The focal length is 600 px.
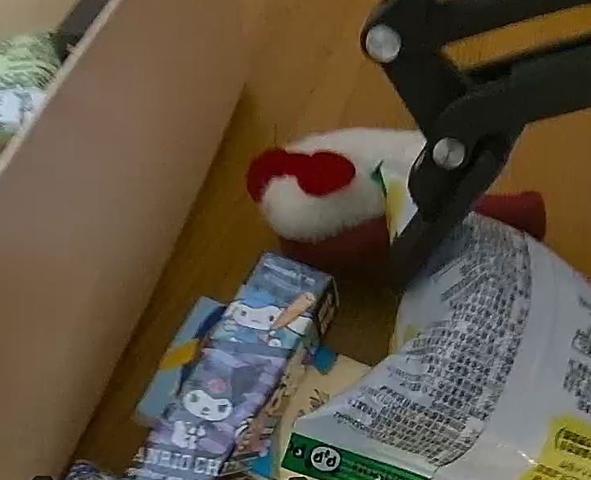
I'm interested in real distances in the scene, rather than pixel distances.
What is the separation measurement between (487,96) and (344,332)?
115 millimetres

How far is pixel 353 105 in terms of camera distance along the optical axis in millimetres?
276

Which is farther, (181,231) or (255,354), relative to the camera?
(181,231)

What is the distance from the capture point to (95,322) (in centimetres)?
18.4

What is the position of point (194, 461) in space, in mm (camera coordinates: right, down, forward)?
(-27, 62, 158)

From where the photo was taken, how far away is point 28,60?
221 mm

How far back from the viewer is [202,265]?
0.777 ft

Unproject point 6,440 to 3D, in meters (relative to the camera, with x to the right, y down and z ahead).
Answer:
(-0.078, 0.054, 0.144)

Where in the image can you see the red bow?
[327,172]

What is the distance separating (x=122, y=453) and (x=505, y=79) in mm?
169

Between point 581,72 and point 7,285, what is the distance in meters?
0.14

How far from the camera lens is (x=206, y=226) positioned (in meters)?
0.25

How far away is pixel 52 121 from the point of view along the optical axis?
13.7 centimetres

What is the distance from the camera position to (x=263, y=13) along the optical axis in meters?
0.32

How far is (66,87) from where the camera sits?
0.453 ft

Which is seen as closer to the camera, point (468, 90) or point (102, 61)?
point (468, 90)

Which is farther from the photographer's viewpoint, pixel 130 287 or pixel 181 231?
pixel 181 231

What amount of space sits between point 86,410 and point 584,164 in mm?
230
